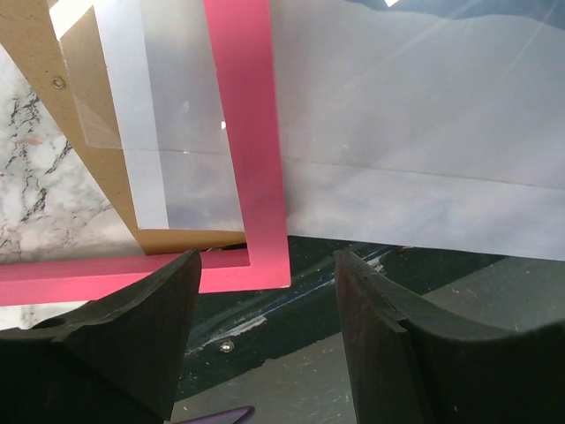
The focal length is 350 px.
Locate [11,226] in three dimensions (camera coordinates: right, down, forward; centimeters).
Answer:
(-15.5, 0.6, 19.3)

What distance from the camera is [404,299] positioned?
0.295ft

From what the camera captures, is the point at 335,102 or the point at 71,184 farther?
the point at 71,184

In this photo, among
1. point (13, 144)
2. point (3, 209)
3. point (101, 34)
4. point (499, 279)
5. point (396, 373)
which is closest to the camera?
point (396, 373)

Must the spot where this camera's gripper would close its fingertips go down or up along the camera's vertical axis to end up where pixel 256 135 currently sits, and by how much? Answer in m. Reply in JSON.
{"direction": "up", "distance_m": 0.051}

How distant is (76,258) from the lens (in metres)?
0.212

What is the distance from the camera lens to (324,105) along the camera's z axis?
0.148 meters

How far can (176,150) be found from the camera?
0.523 ft

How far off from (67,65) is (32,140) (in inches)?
1.89

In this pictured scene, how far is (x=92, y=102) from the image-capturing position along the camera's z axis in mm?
144

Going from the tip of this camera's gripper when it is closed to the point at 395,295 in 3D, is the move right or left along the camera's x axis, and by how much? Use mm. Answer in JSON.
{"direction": "right", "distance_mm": 36}

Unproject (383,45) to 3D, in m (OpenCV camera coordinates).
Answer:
(0.038, -0.066, 0.134)

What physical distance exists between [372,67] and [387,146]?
0.038m

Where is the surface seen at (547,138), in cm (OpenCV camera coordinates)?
(12.4, -3.7, 16.1)

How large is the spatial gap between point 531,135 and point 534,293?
6.52 inches

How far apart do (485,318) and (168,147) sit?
11.08 inches

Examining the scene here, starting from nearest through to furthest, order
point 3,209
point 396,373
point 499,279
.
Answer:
point 396,373
point 3,209
point 499,279

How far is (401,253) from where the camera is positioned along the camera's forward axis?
0.224 metres

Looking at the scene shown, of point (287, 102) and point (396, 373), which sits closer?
point (396, 373)

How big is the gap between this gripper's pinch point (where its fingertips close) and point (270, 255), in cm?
3.3

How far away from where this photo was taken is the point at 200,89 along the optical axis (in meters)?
0.142

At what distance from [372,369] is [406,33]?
0.394 feet

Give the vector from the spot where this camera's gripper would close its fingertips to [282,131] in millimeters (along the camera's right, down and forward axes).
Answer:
(6, -57, 6)

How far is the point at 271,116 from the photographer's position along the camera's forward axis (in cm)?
13.4

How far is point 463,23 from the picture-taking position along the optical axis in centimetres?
13.0

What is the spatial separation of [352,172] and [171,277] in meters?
0.101

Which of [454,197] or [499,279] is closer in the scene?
[454,197]
